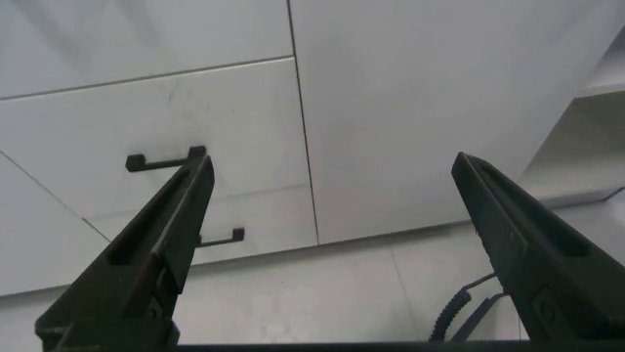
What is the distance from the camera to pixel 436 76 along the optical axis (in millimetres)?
393

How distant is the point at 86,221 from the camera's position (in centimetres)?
52.7

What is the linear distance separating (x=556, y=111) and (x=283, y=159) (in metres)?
0.41

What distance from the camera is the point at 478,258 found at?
2.423 ft

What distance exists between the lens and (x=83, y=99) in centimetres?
35.8

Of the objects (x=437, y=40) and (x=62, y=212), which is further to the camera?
(x=62, y=212)

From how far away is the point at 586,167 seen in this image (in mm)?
730

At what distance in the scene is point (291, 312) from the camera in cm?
69.2

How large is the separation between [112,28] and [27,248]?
48.3 cm

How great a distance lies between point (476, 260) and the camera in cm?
73.6

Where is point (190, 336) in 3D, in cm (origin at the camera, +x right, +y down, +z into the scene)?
(-25.3, 32.9, 66.9)

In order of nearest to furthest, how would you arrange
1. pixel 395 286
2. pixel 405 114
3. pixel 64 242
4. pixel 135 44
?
pixel 135 44
pixel 405 114
pixel 64 242
pixel 395 286

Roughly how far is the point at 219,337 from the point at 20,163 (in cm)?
47.5

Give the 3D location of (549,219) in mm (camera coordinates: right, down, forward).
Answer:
(67, 11, 89)

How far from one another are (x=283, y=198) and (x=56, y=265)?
473mm

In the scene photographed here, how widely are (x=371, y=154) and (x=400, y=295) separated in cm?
37.9

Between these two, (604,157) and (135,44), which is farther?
(604,157)

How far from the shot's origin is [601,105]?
77.0 cm

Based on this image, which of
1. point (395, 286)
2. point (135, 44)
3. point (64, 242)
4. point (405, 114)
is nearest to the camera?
point (135, 44)

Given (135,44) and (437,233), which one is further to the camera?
(437,233)

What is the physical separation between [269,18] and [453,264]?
0.66 meters

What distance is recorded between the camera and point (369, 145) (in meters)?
0.47

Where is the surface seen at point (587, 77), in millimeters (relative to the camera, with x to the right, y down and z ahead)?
(371, -137, 426)
